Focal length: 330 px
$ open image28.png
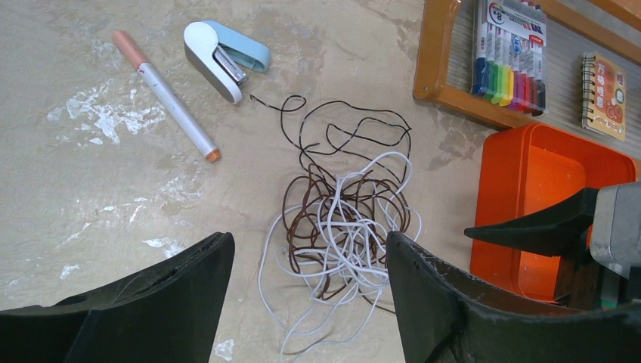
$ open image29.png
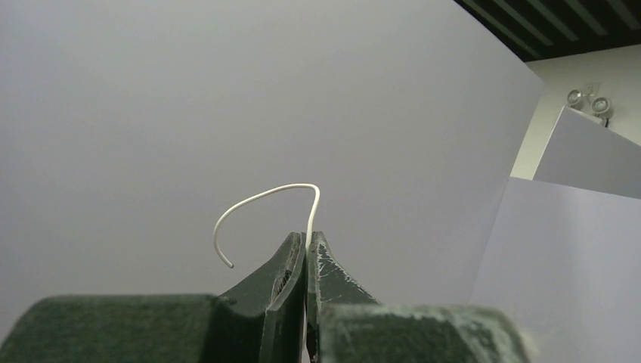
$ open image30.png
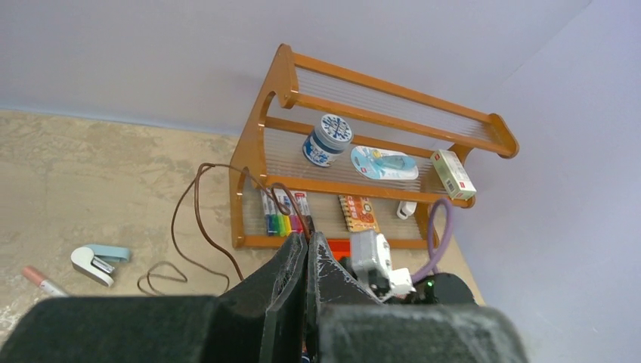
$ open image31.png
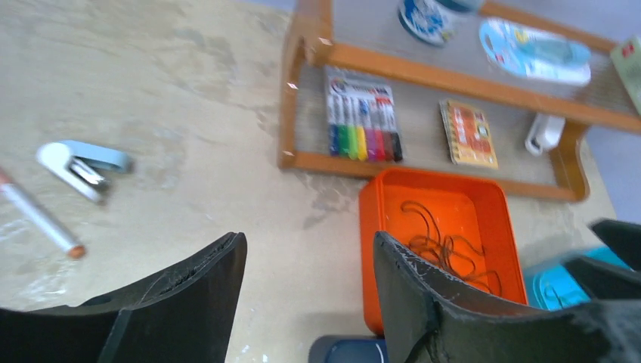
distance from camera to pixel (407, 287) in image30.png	30.5 cm.
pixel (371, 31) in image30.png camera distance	59.3 cm.
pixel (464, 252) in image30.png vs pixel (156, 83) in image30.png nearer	Pixel (156, 83) in image30.png.
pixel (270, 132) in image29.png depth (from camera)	62.2 cm.
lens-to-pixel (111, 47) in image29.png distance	49.4 cm.
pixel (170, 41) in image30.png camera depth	51.6 cm.
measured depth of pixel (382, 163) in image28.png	33.6 cm.
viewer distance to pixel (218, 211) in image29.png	60.4 cm.
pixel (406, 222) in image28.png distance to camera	34.1 cm.
